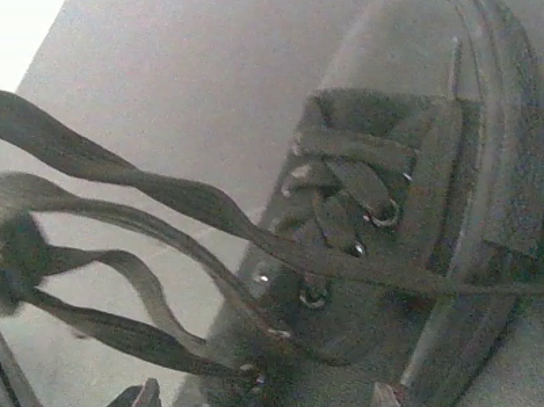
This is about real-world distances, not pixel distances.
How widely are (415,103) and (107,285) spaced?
8.91 inches

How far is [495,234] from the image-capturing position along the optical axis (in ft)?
0.485

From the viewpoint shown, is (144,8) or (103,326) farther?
(144,8)

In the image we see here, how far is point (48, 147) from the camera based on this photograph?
0.103 metres

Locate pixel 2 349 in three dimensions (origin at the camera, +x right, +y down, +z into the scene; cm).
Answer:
(-20.2, 10.9, 38.3)

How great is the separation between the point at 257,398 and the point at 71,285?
243 mm

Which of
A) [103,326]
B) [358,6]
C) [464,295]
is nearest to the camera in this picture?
[103,326]

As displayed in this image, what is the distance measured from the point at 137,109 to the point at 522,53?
282mm

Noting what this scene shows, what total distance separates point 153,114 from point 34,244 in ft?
0.941

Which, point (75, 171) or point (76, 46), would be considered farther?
point (76, 46)

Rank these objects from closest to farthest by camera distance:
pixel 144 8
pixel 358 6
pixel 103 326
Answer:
1. pixel 103 326
2. pixel 358 6
3. pixel 144 8

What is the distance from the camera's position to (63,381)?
0.309m

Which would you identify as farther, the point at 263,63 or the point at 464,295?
the point at 263,63

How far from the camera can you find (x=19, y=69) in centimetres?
68.2

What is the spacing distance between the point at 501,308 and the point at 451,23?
3.42 inches

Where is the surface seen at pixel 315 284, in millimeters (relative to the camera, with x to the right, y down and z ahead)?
(13, 24, 155)

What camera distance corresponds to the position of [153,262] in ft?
0.969

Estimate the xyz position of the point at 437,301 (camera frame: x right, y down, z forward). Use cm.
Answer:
(4.5, 2.7, 14.7)

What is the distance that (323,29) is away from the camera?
27.8cm

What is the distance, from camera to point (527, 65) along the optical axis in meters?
0.162

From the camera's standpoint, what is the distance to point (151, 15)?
0.436 m

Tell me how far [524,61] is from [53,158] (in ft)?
0.444

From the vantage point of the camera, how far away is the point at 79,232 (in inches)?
14.59
